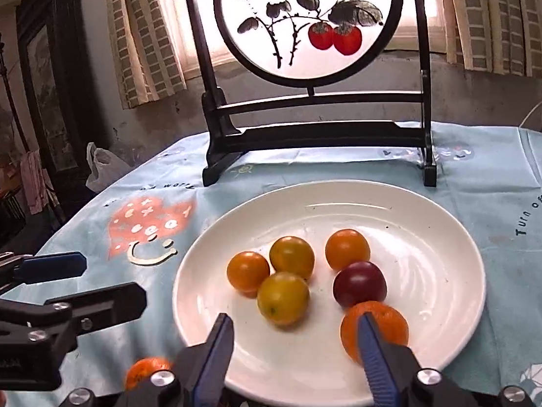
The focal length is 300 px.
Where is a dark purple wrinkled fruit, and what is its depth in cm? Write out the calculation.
Location: (359, 283)
Endpoints: (333, 288), (384, 278)
Size in pixels = sqrt((384 - 333)^2 + (288 - 278)^2) = 52 px
True size: about 3.8 cm
Depth = focal length * true size / size in pixels = 300 * 3.8 / 52 = 21.9 cm
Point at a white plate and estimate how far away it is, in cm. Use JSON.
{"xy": [428, 256], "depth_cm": 25.6}
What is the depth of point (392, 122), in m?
0.409
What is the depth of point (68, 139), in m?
1.200
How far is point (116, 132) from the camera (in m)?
1.358
